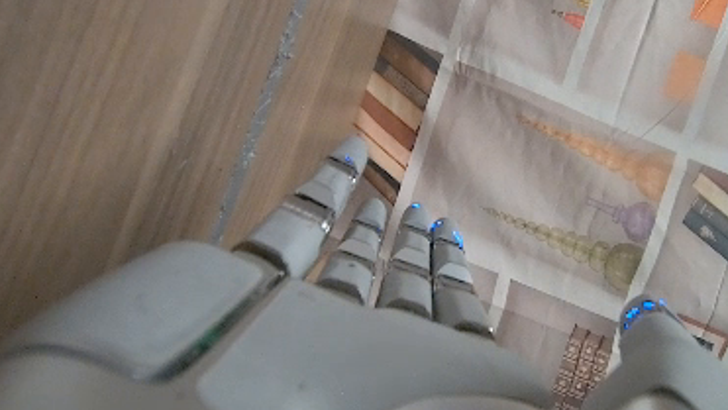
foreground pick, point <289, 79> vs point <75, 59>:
Point <75, 59>.
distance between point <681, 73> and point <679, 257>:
8 inches.
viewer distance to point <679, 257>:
19 inches.
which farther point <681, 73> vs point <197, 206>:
Point <681, 73>.
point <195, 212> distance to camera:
10 inches.
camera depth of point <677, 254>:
19 inches.
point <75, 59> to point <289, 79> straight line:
7 inches.
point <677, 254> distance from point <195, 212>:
21 inches.
